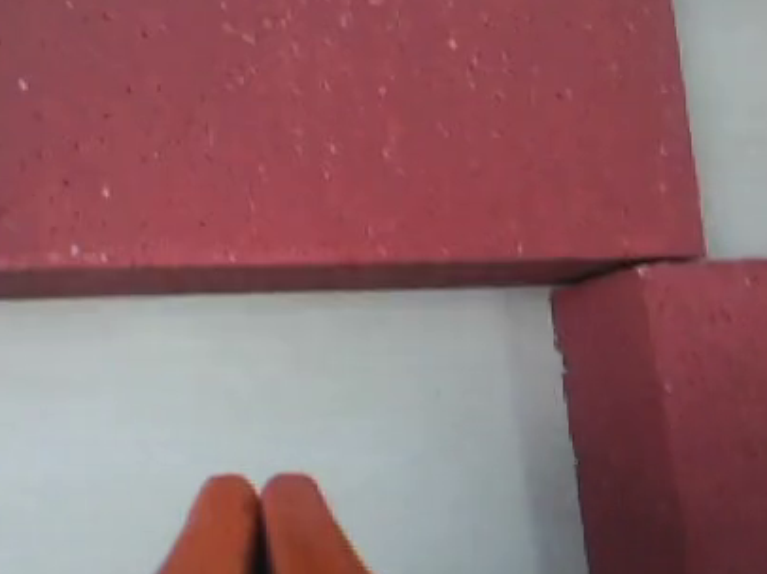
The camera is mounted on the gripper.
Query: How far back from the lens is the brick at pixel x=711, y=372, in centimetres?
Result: 26.6 centimeters.
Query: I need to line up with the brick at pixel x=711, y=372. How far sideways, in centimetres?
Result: Right: 12.9 centimeters.
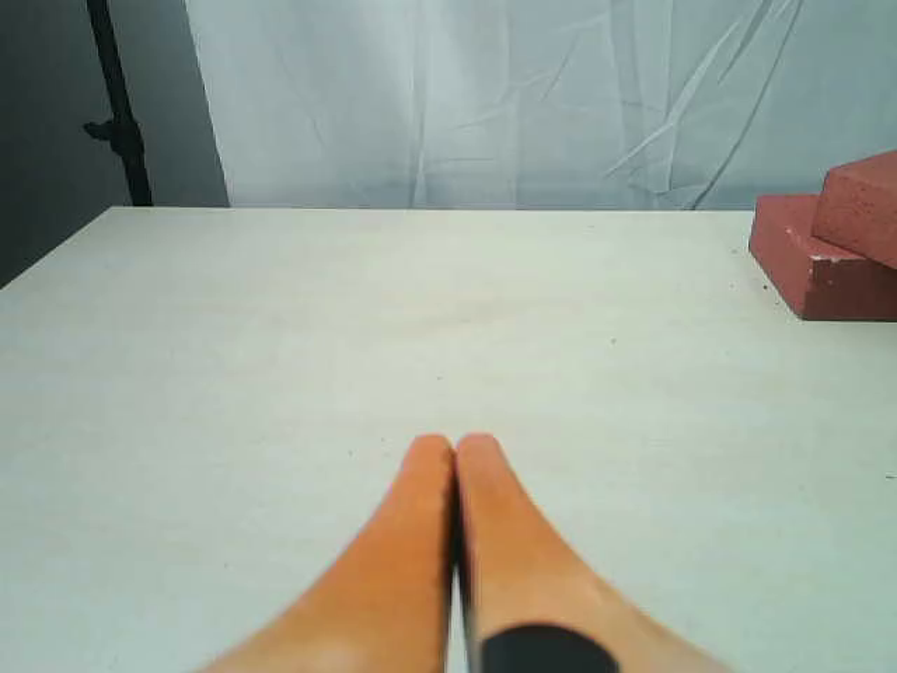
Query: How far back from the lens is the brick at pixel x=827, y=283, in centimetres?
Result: 48.0 centimeters.
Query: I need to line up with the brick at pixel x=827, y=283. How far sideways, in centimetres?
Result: Right: 26.1 centimeters.
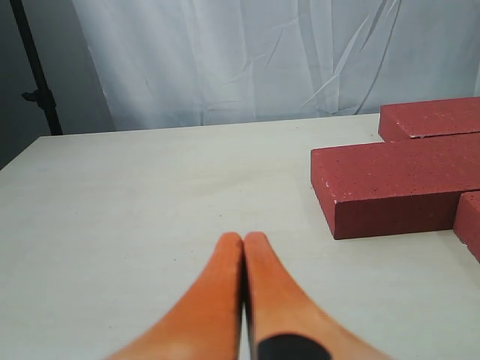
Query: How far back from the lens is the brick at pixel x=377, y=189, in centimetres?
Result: 38.7 centimeters.
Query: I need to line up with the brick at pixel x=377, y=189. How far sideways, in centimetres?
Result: Right: 14.3 centimeters.
